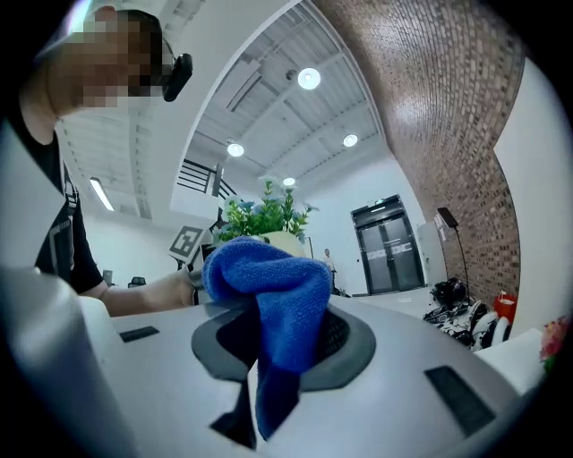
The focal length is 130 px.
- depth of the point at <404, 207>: 3.8 m
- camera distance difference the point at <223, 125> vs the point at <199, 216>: 1.2 m
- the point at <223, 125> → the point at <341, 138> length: 4.7 m
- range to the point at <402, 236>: 3.8 m
